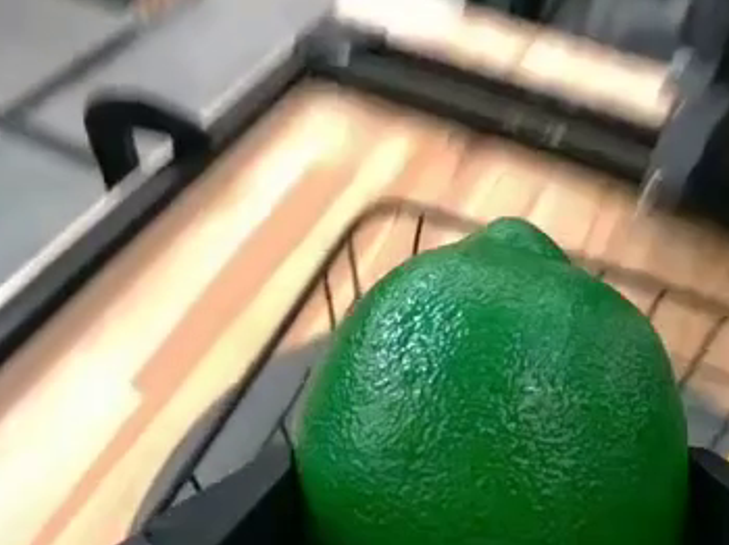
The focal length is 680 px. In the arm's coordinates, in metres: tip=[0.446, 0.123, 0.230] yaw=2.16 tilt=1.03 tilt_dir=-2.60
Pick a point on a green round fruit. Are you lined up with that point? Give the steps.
Green round fruit: pixel (490, 462)
Going straight down, the gripper lands at: (504, 480)
Error right in the image ≈ -0.006 m
Error up in the image ≈ -0.012 m (measured in the arm's xy plane; from this camera angle, the point appears above the landing spot)
Image right, in the arm's axes = (cos(yaw), sin(yaw)) = (cos(2.16), sin(2.16)) = (-0.556, 0.831)
Image up, in the arm's axes = (-sin(yaw), cos(yaw)) = (-0.831, -0.556)
Move = error right · image right + error up · image up = -0.006 · (-0.556, 0.831) + (-0.012) · (-0.831, -0.556) = (0.013, 0.002) m
New position = tip + move = (0.446, 0.123) + (0.013, 0.002) = (0.459, 0.125) m
Length of the move = √(0.013² + 0.002²) = 0.013 m
Lined up (within 0.02 m)? 0.013 < 0.02, so yes
